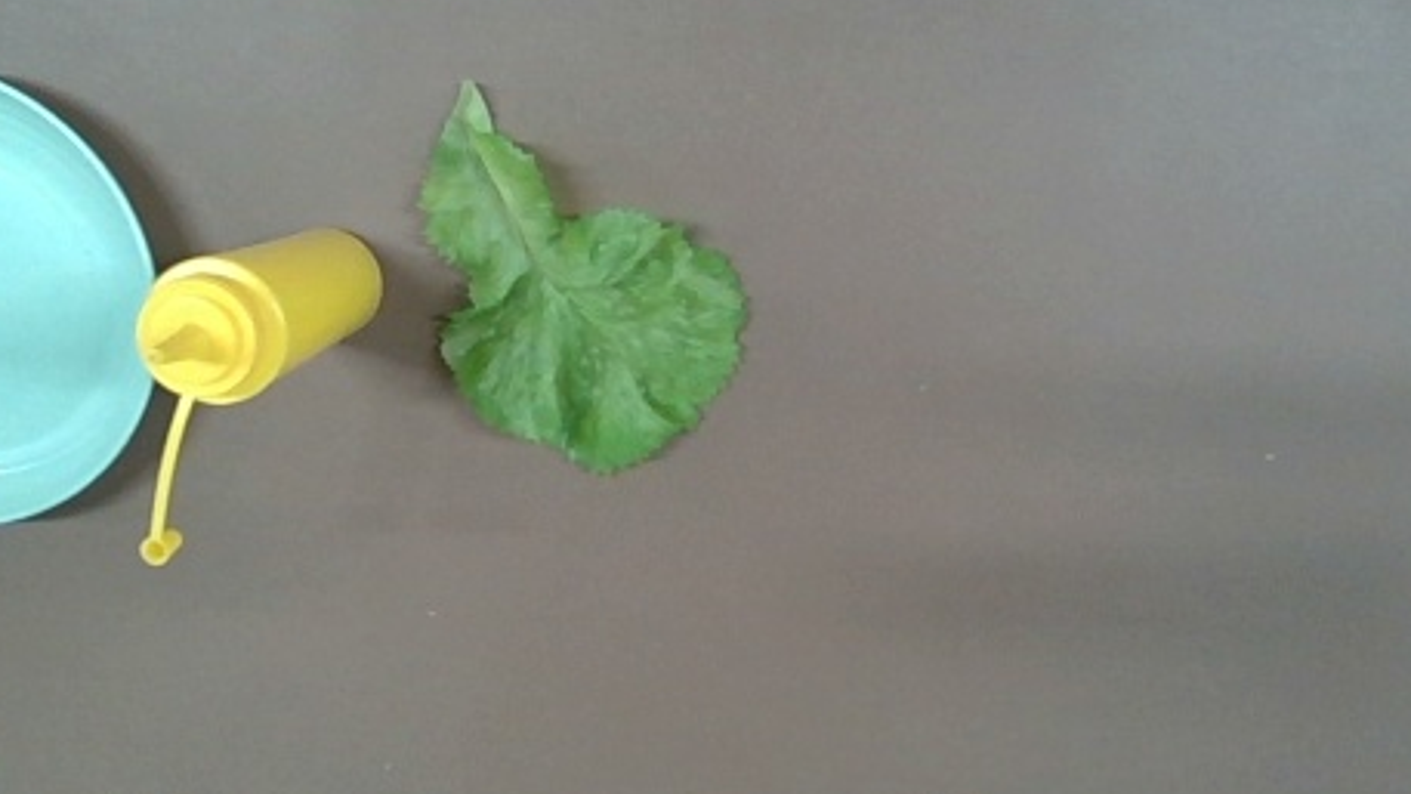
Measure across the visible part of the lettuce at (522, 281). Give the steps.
Physical size: about 14.7 cm
Edges: (421, 212), (706, 408)
Apparent size = sqrt((706 - 421)^2 + (408 - 212)^2) = 346 px
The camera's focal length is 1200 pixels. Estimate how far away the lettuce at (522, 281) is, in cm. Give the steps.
Distance = focal length * physical size / apparent size = 1200 * 14.7 / 346 = 51.0 cm
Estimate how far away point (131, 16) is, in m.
0.49
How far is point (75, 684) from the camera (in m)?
0.57
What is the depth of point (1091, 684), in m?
0.55
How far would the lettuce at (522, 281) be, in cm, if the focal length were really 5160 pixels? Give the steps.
Distance = focal length * physical size / apparent size = 5160 * 14.7 / 346 = 219.2 cm
